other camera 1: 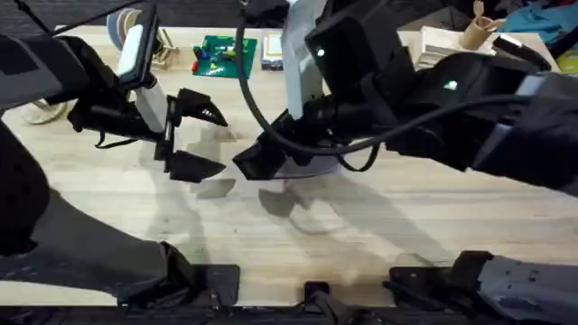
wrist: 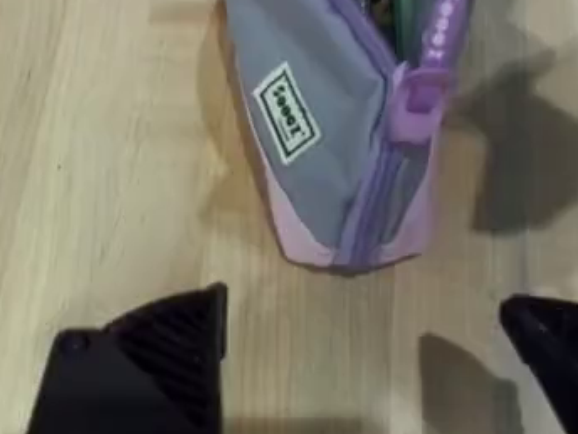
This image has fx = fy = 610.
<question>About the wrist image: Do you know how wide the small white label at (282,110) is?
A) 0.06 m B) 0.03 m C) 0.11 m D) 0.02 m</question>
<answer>D</answer>
